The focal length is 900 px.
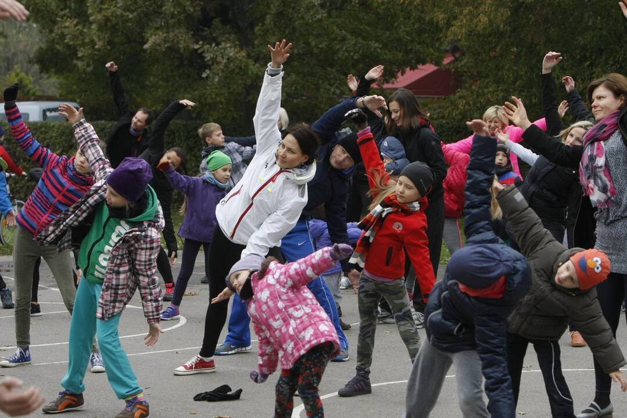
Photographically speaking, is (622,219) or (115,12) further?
(115,12)

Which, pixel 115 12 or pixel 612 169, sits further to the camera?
pixel 115 12

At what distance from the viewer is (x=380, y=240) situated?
22.3ft

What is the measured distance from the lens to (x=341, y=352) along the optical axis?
7648 millimetres

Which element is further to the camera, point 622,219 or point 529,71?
point 529,71

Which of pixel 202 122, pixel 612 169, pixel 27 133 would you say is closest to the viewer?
pixel 612 169

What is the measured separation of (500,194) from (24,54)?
61.1 m

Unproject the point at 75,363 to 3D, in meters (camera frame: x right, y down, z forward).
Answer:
(-1.63, 1.06, 6.15)

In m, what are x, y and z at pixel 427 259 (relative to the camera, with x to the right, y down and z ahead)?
(0.89, 0.39, 7.00)

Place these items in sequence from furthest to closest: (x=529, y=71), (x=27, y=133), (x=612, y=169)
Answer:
(x=529, y=71), (x=27, y=133), (x=612, y=169)

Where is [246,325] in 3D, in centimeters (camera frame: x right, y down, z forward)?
(-61, 105, 805)

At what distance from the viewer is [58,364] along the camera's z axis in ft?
25.2

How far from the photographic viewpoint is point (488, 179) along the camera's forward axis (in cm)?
491

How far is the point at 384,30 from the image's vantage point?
76.7 feet

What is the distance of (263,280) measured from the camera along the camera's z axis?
5148mm

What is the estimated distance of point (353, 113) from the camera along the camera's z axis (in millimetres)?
6789

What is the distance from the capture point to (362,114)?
6.84 meters

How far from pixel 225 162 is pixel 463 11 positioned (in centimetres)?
1117

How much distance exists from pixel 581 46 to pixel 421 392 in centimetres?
1570

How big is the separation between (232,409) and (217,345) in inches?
80.9

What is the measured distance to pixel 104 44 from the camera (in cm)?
2281

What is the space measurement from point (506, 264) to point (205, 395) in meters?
2.89

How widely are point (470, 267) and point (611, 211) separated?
6.27 ft
